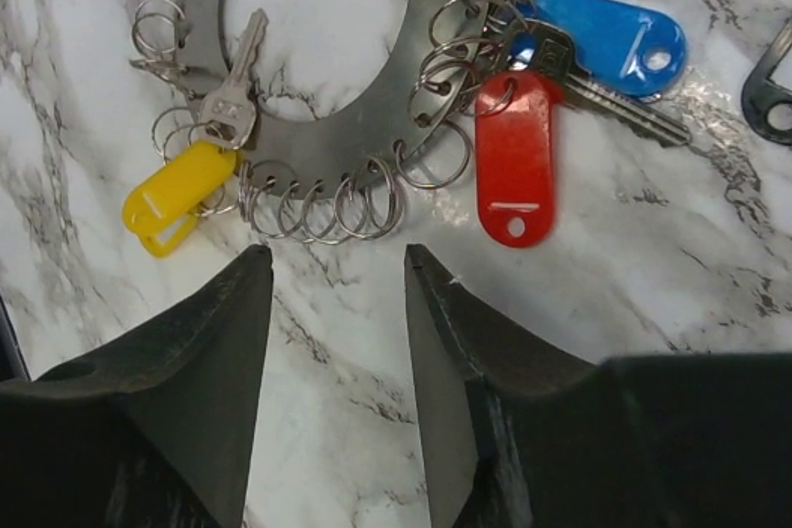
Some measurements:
A curtain drawn across the picture starting from the right side would cover which first, the red-tagged key located at (x=514, y=101) or the yellow-tagged key located at (x=157, y=206)? Answer in JSON.
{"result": "the red-tagged key"}

Would a depth camera at this viewpoint give the yellow-tagged key located at (x=157, y=206) a greater depth reading than the blue-tagged key located at (x=631, y=47)? Answer in JSON.
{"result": "yes"}

Suppose you skip the yellow-tagged key located at (x=157, y=206) except when it is nearer the camera than the blue-tagged key located at (x=631, y=47). Do you skip the yellow-tagged key located at (x=157, y=206)? Answer in JSON.
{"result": "yes"}

If a person has spotted the yellow-tagged key located at (x=157, y=206), is looking leftward in the picture the right advice for finding the red-tagged key located at (x=514, y=101)? Answer in JSON.
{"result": "no"}

Which vertical line of a 3x3 composition grid lies closer to the blue-tagged key located at (x=631, y=47): left or right? Answer in JSON.
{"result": "right"}

